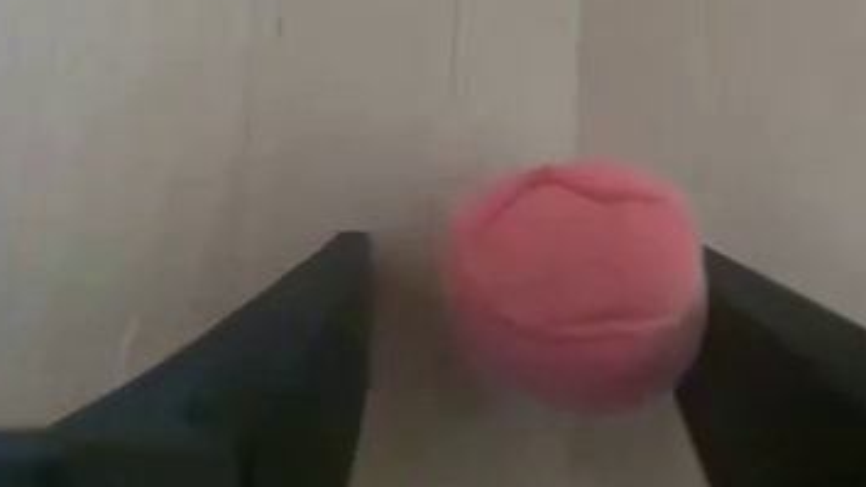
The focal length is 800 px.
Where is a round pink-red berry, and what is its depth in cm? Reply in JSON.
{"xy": [573, 285], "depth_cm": 8.0}
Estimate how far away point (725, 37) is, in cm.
11.6
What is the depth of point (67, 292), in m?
0.108
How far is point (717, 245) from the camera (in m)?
0.113
